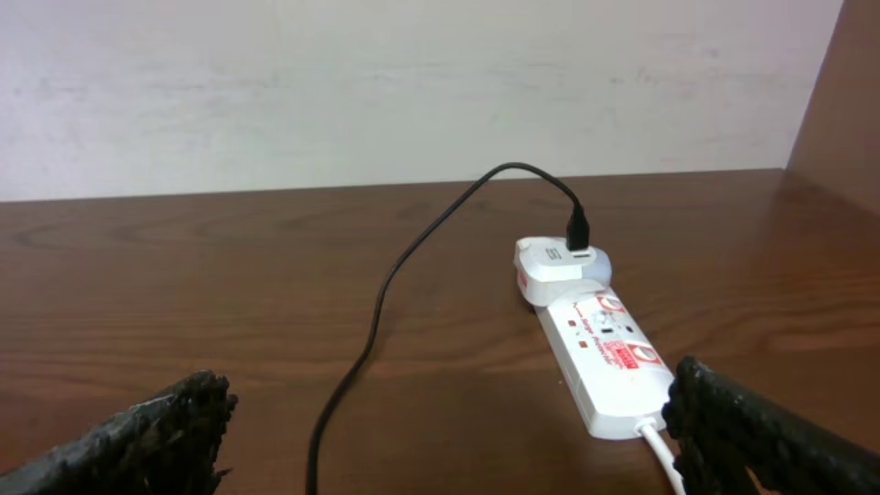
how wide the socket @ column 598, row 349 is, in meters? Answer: roughly 0.061 m
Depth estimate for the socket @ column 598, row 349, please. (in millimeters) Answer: roughly 296 mm
